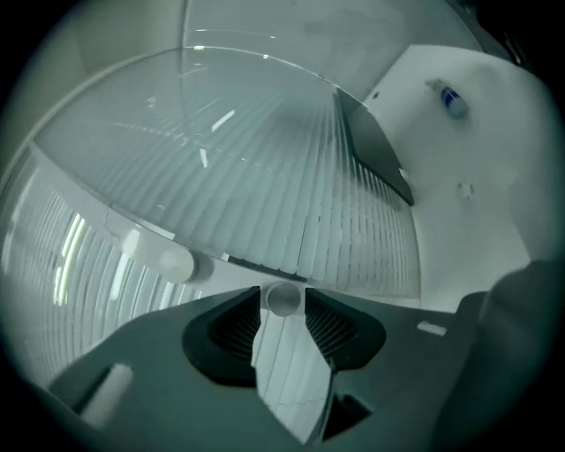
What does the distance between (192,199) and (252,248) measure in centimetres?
8.8

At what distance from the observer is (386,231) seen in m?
0.216

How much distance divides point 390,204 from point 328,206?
0.624 feet

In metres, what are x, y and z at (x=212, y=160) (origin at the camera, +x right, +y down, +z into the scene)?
(-0.096, -0.088, 0.160)

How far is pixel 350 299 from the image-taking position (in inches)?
2.56

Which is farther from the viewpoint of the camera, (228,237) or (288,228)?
(288,228)

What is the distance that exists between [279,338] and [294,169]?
0.218m

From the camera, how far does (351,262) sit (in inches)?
6.55

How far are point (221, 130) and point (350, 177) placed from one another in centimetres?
25.1

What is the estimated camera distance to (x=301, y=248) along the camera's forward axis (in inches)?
5.98

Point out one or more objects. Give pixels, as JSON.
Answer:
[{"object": "blind wand", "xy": [282, 301]}]

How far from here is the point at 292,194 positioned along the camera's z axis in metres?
0.178

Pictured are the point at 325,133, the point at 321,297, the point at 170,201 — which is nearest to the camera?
the point at 321,297

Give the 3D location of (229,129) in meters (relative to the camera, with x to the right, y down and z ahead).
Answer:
(-0.092, -0.163, 0.192)

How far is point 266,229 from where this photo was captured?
0.484 feet

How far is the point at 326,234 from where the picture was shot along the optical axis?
0.170m

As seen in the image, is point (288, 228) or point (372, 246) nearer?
point (288, 228)

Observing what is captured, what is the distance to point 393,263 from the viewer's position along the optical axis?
0.637 feet
